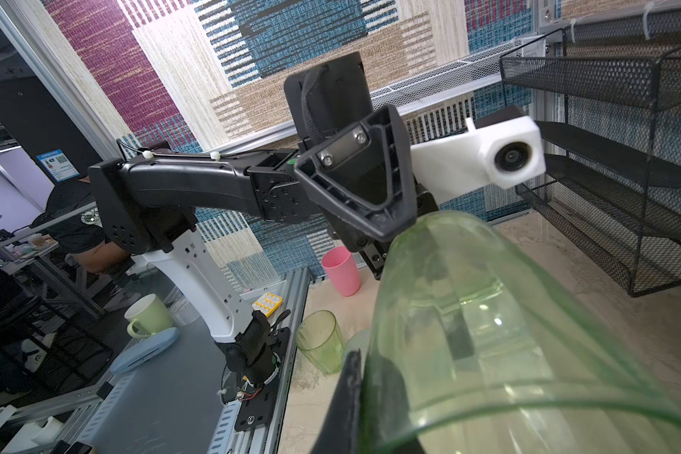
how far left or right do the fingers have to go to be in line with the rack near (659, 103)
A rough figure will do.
28 cm right or so.
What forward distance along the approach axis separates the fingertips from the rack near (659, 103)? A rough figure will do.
Estimated 21 cm.
